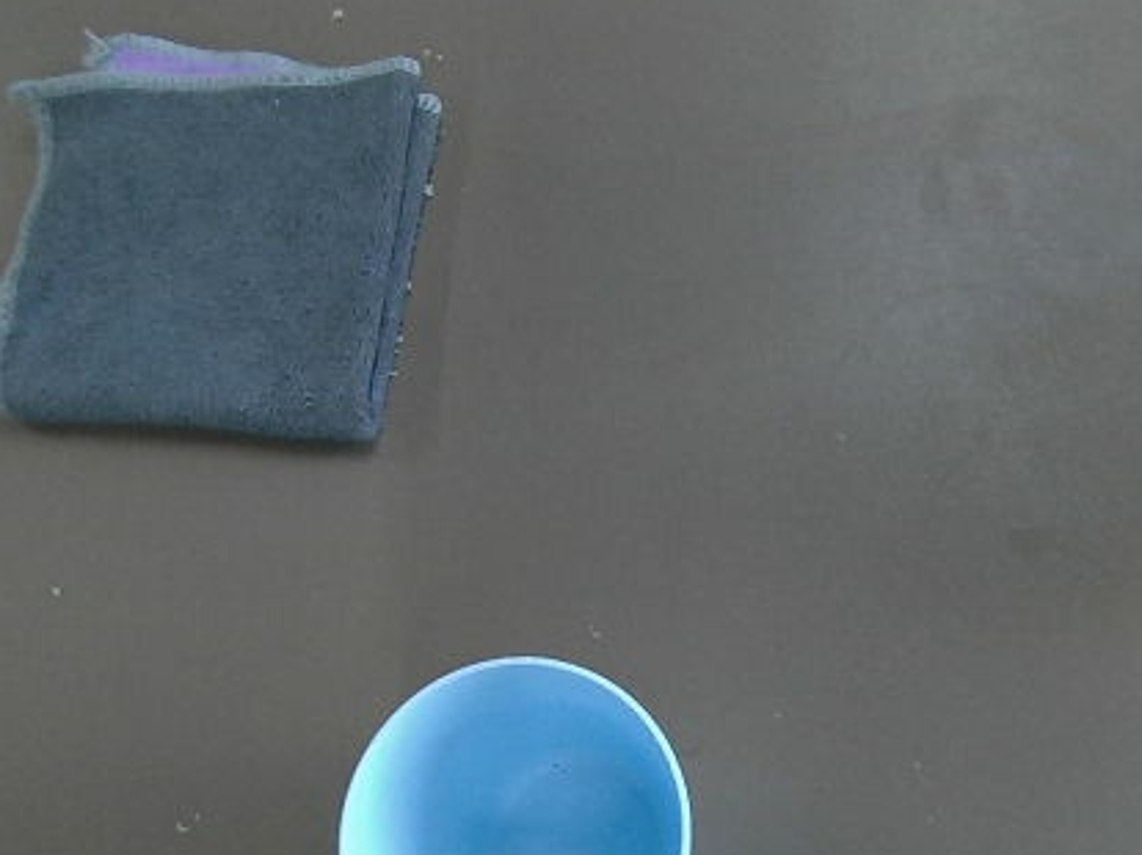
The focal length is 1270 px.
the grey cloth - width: 12.5 centimeters
